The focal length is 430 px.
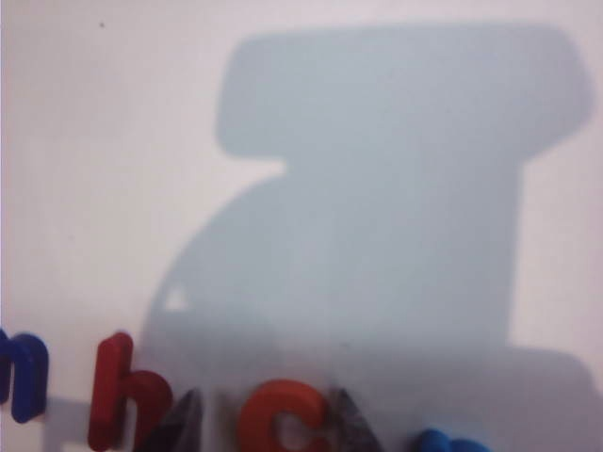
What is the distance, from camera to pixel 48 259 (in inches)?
4.64

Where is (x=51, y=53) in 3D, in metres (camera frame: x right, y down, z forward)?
(-0.067, -0.045, 0.113)

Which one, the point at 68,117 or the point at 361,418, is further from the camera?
the point at 68,117

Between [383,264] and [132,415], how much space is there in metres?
0.079

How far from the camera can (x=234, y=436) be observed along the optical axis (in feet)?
0.360

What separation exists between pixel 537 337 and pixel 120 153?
0.108 m

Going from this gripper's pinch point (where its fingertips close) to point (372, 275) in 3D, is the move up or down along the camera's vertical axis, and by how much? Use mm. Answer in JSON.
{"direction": "up", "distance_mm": 25}

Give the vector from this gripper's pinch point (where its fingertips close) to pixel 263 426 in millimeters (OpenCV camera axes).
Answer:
(-1, 11, 7)

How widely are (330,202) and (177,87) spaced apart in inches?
1.87

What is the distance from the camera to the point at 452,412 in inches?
3.83

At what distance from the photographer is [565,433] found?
3.64 inches

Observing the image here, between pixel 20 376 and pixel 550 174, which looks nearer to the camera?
pixel 550 174

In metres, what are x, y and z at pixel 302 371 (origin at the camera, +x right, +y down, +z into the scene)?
(-0.001, 0.036, 0.104)

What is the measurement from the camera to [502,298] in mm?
93

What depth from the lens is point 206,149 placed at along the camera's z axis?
0.105 meters

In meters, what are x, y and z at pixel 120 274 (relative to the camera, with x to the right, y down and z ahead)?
(-0.049, 0.013, 0.113)

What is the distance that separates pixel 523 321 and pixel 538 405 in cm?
1.9

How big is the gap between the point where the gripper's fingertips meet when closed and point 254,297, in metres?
0.022

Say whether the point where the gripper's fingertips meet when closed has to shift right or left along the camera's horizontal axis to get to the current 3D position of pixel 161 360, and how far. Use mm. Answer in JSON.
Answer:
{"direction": "left", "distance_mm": 29}

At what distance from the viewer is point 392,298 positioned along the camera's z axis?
98 mm

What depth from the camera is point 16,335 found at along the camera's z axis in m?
0.120

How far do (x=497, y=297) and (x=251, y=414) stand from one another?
0.063 m

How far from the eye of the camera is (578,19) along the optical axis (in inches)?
3.38

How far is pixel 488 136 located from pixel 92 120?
9.7 centimetres

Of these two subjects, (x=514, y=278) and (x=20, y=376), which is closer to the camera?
(x=514, y=278)
